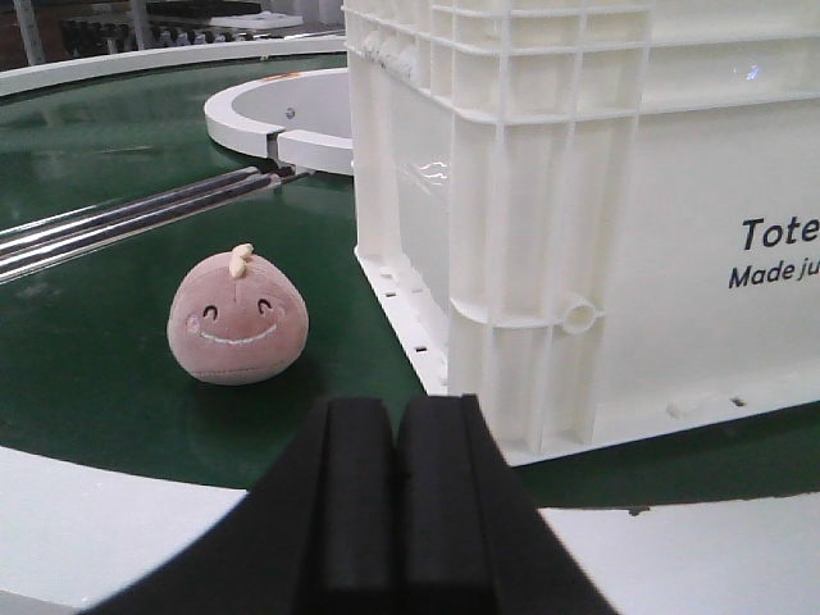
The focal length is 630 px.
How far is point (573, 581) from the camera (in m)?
0.068
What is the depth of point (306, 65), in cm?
158.3
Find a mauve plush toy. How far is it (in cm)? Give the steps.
Position in the image: (237, 320)
Opposite edges: (187, 370), (283, 274)
Span in the image = √((283 − 187)² + (370 − 274)²) = 136 px
Actual span ≈ 7.7 cm
Distance = focal length × actual span ÷ span in the image = 630 × 7.7 ÷ 136 = 35.7 cm
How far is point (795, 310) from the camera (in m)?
0.337
